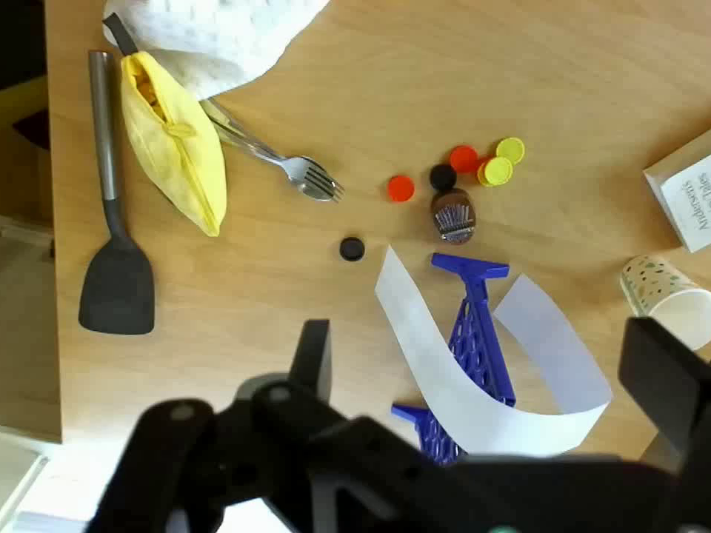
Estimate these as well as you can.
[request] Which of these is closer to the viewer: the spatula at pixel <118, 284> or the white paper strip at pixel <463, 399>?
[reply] the white paper strip
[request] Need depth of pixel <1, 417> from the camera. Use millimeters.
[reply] around 1040 mm
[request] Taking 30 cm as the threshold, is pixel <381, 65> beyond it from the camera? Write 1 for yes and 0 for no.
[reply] 1
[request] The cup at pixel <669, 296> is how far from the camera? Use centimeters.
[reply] around 60.1 cm
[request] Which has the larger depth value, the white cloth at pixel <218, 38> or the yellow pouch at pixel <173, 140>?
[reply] the yellow pouch
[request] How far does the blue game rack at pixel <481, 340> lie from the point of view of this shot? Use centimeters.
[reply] around 59.2 cm
